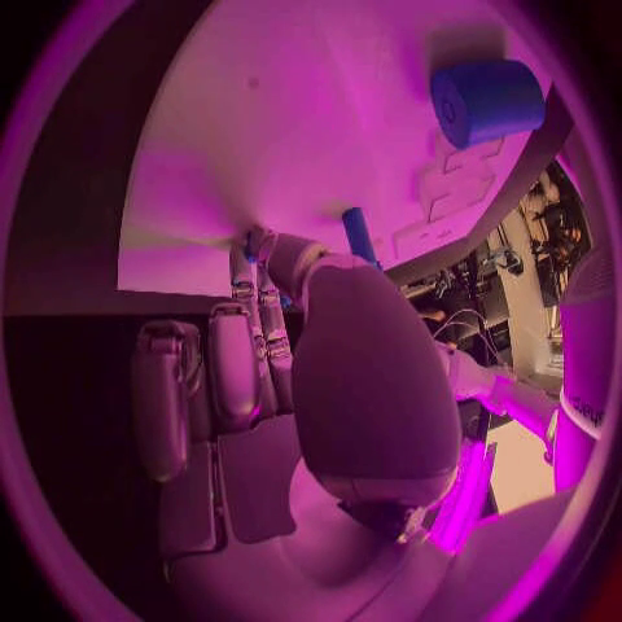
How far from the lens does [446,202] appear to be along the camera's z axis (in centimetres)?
11.0

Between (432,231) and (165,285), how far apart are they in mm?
321

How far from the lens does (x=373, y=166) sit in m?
0.095

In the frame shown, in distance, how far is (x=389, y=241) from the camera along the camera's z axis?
0.206 metres

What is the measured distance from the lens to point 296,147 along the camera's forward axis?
74 millimetres

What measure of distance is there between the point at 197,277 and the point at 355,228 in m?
0.155

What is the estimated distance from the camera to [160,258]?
10.9 cm

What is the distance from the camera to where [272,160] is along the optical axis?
0.078 m

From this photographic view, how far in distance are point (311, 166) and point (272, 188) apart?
0.026m

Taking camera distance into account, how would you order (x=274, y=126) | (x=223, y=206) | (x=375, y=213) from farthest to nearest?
(x=375, y=213)
(x=223, y=206)
(x=274, y=126)

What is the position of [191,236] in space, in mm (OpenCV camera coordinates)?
(-83, -43, 105)

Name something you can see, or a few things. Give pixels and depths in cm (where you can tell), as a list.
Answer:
- peg (357, 233): 11.4 cm
- board (324, 117): 6.2 cm
- cylinder (486, 99)

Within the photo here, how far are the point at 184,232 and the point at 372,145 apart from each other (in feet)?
0.423

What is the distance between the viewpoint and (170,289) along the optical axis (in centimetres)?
15.4

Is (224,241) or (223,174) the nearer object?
(223,174)

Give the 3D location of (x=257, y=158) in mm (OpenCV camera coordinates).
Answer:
(-25, -62, 74)

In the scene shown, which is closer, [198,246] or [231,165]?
[231,165]

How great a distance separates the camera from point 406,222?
6.68 inches
